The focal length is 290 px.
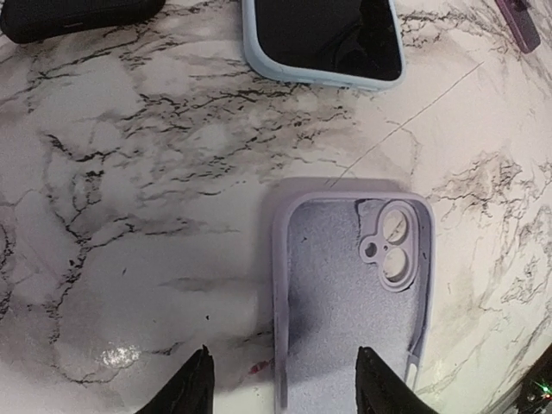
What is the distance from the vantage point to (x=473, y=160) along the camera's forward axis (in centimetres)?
14.8

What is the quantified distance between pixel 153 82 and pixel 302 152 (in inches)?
2.53

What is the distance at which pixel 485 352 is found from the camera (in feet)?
0.538

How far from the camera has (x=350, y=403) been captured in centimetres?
12.6

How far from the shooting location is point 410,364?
138 millimetres

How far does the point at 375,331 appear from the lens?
12.8cm

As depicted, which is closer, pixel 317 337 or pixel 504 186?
pixel 317 337

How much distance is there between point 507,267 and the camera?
0.545 feet

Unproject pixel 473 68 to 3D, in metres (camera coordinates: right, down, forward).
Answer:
(0.129, -0.097, 0.151)

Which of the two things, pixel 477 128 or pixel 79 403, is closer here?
pixel 79 403

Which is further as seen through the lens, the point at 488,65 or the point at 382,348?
the point at 488,65

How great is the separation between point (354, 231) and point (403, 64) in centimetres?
8.2

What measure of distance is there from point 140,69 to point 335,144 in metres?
0.085

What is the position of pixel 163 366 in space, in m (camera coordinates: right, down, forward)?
(-0.047, 0.061, 0.099)

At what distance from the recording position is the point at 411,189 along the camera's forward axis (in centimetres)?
13.3

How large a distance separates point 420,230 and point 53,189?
0.528ft

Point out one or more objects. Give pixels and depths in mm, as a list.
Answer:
- marble table (129, 216): 94 mm
- pale blue cover (297, 74): 100 mm
- phone case (344, 345): 123 mm

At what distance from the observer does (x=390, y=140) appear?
0.127 meters
